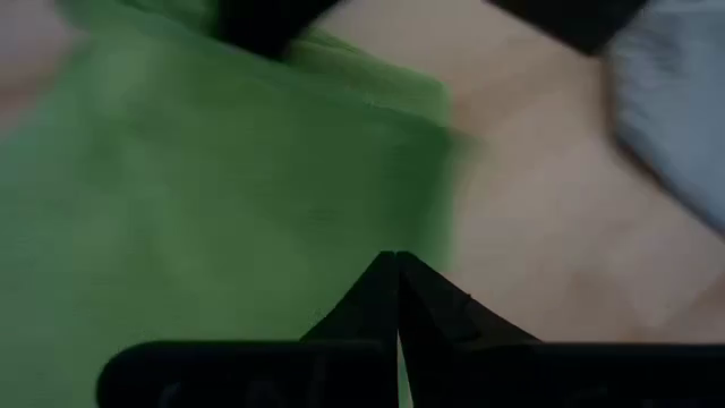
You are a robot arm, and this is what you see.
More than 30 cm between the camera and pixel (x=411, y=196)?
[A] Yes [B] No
B
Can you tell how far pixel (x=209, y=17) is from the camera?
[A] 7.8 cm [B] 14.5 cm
B
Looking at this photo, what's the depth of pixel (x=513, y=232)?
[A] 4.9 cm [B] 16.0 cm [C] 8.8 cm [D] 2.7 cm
B
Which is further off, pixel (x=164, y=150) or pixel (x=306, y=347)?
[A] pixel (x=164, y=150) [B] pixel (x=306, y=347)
A
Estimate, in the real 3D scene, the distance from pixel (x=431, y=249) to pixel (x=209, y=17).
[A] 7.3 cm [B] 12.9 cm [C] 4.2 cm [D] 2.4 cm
B
